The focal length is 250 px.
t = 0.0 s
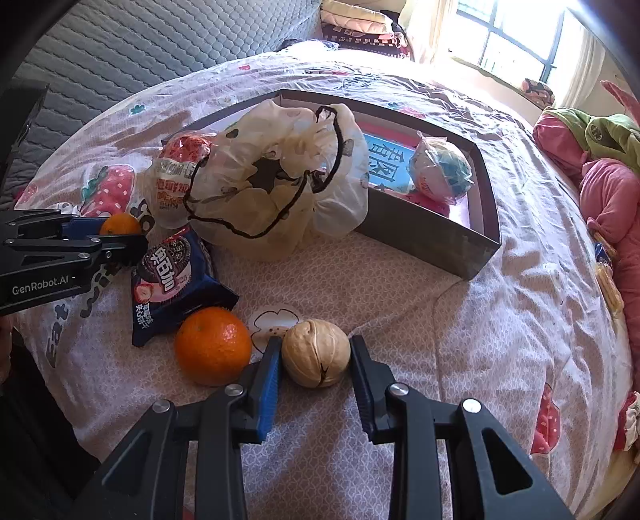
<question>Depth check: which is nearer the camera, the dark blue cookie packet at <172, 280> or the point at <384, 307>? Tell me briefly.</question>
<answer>That would be the dark blue cookie packet at <172, 280>.</answer>
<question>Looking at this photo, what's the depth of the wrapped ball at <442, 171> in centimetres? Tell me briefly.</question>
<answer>The camera is 14.4cm from the wrapped ball at <442, 171>.</answer>
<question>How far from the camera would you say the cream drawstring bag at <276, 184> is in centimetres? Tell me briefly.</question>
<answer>I'd say 12.9cm.</answer>
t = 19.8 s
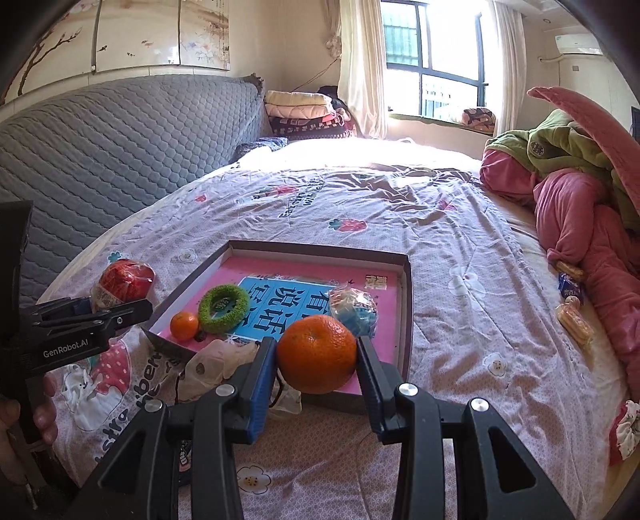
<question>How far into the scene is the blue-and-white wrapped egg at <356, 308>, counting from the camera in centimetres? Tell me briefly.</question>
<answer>The depth is 22.6cm.</answer>
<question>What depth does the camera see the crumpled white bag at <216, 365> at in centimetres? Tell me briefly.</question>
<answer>Somewhere near 16.2cm.</answer>
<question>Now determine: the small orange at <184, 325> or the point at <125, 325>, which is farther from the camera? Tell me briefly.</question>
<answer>The small orange at <184, 325> is further away.</answer>
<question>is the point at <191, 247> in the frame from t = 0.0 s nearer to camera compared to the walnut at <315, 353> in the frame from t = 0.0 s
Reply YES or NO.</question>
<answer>NO</answer>
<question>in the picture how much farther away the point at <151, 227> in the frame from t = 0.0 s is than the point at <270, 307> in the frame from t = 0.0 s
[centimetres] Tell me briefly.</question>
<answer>By about 2.5cm.</answer>
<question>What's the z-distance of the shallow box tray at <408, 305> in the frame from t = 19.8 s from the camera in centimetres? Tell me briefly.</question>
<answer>I'd estimate 26.3cm.</answer>
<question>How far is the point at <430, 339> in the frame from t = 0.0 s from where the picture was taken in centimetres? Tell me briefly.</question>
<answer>It's roughly 12.5cm from the lens.</answer>
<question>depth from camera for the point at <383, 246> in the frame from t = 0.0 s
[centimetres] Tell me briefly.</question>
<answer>Roughly 15.7cm.</answer>
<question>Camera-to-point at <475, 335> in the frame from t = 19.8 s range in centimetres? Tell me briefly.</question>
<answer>Around 24.1cm.</answer>
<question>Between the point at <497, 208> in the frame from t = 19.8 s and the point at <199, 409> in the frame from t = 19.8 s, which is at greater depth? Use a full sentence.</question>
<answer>My answer is the point at <497, 208> in the frame from t = 19.8 s.</answer>
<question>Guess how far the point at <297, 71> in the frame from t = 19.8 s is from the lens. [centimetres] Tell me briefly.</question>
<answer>It's about 193.2cm away.</answer>
